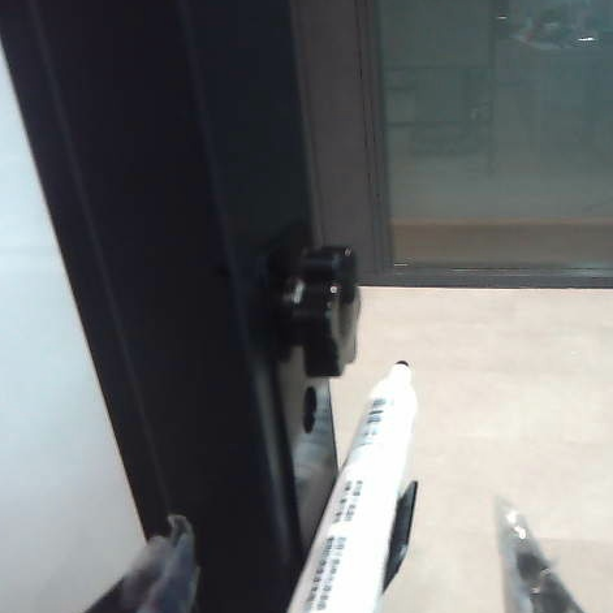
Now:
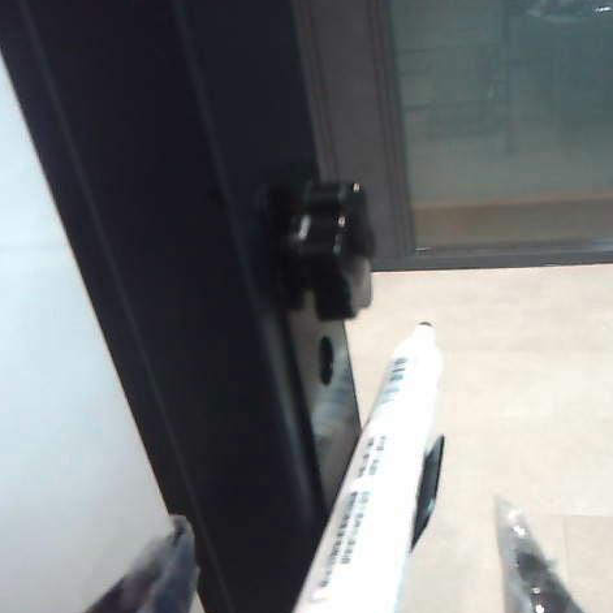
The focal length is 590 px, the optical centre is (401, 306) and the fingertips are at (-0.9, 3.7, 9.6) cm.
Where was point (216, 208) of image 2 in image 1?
[221, 282]
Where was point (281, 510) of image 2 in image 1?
[261, 553]
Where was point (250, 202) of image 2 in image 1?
[250, 270]
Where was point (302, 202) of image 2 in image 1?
[297, 267]
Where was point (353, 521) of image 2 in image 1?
[329, 567]
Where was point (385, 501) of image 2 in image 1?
[360, 547]
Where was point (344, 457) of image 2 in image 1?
[321, 499]
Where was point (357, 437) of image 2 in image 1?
[334, 480]
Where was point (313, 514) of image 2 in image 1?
[291, 557]
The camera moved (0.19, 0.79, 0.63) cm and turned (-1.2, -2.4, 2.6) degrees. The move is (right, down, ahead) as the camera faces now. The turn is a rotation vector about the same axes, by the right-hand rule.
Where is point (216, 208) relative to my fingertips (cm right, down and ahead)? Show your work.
Same point in image 1: (221, 282)
Lens distortion: small
With the camera's turn undone = (221, 282) rotated by (1.2, 2.4, -2.6) degrees = (246, 278)
Disparity in y = 278 - 208 = 70 px
Pixels from centre = 278 - 306 = -28 px
Depth = (focal length * move down - pixels from centre * move ahead) / disparity = (590 * 0.79 - (-28) * 0.63) / 70 = (466.1 - (-17.64)) / 70 = 483.74 / 70 = 6.9 cm
Right of the camera = (x - centre x) * depth / focal length = (216 - 401) * 6.9 / 590 = -2.2 cm
Down from the camera = (y - centre y) * depth / focal length = (208 - 306) * 6.9 / 590 = -1.1 cm
From the fingertips = (right, down, depth) - fingertips = (-2.2, -1.1, 6.9) - (-0.9, 3.7, 9.6) = (-1.3, -4.8, -2.7) cm
Between the fingers? no
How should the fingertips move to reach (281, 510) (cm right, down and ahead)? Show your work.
Same point in image 1: (261, 553)
Lens distortion: small
With the camera's turn undone = (261, 553) rotated by (1.2, 2.4, -2.6) degrees = (299, 542)
Disparity in y = 542 - 510 = 32 px
Pixels from centre = 542 - 306 = 236 px
Depth = (focal length * move down - pixels from centre * move ahead) / disparity = (590 * 0.79 - 236 * 0.63) / 32 = (466.1 - 148.68) / 32 = 317.42 / 32 = 9.9 cm
Right of the camera = (x - centre x) * depth / focal length = (281 - 401) * 9.9 / 590 = -2.0 cm
Down from the camera = (y - centre y) * depth / focal length = (510 - 306) * 9.9 / 590 = 3.4 cm
From the fingertips = (right, down, depth) - fingertips = (-2.0, 3.4, 9.9) - (-0.9, 3.7, 9.6) = (-1.1, -0.3, 0.3) cm
Between the fingers? yes
